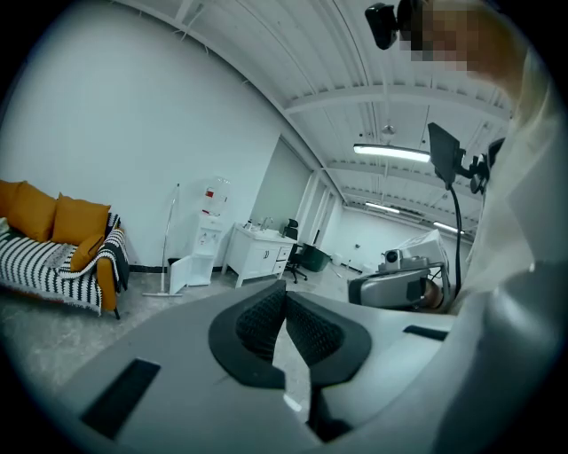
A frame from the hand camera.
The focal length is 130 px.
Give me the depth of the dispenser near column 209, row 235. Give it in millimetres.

1382 mm

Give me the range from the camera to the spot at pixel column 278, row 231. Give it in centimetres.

282.9 cm

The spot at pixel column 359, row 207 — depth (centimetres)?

491.5 cm

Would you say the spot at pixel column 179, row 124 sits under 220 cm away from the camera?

Yes

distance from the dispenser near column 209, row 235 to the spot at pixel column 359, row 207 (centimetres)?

531.5 cm

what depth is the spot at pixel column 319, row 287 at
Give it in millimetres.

2586 mm

